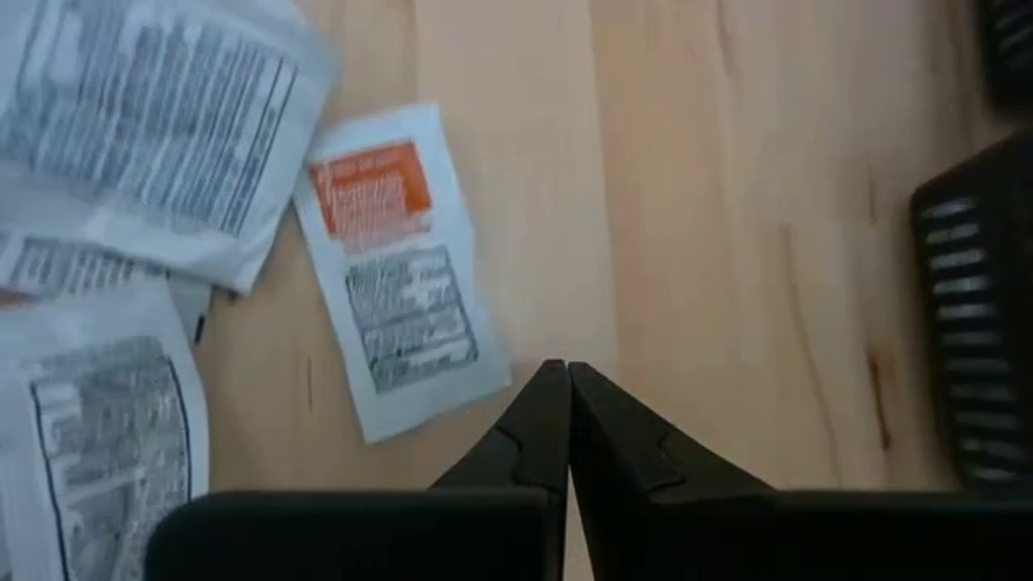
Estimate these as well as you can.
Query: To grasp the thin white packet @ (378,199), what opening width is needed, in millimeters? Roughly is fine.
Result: around 31 mm
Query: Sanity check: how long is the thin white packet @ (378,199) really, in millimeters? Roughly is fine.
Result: around 62 mm
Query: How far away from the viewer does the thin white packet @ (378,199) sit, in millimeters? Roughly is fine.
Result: around 106 mm
